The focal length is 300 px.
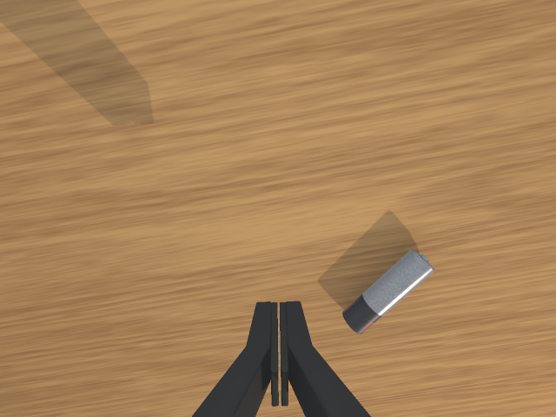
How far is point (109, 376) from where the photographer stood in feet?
0.59

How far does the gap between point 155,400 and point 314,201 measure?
0.16 meters

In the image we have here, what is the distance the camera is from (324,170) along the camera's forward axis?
13.6 centimetres

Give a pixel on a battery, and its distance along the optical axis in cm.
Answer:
(387, 291), 14.7 cm

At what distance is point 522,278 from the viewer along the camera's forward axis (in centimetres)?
16.2

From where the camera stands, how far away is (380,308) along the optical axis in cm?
14.8

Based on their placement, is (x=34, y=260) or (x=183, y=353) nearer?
(x=34, y=260)

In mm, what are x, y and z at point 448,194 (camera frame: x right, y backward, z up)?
(81, -142, 7)

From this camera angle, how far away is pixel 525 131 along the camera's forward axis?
0.435ft

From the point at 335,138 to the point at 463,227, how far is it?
0.08 m

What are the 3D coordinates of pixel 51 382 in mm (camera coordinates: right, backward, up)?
(-135, -179, -104)

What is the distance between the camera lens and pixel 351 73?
0.399 ft

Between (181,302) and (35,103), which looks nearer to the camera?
(35,103)

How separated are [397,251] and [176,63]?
0.436 feet

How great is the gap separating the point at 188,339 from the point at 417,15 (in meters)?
0.19

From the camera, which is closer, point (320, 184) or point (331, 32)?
point (331, 32)

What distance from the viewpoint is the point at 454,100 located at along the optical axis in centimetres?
12.7

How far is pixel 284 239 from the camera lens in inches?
5.85
